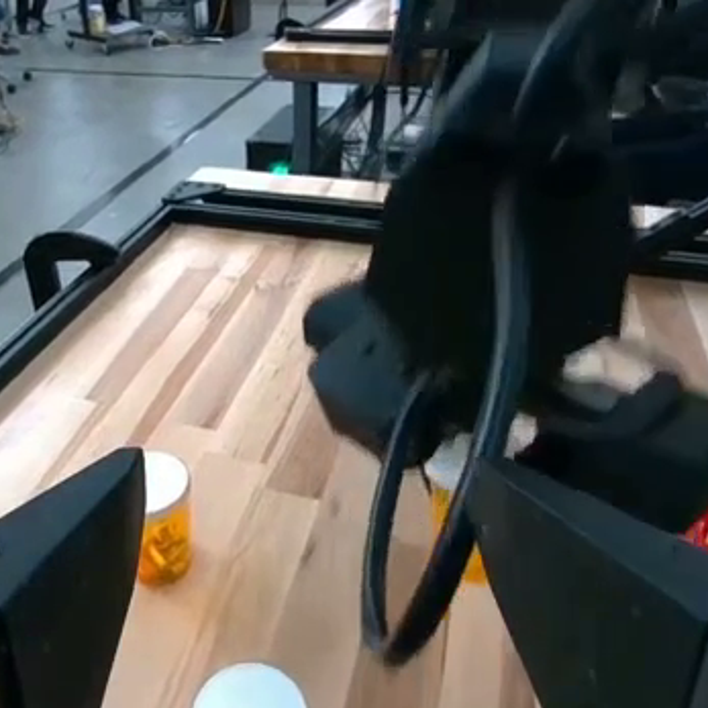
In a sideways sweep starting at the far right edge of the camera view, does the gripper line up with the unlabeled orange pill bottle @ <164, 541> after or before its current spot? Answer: after
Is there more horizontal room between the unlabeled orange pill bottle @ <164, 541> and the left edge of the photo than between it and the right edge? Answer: no
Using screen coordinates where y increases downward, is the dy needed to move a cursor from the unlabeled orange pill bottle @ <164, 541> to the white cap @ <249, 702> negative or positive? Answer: positive
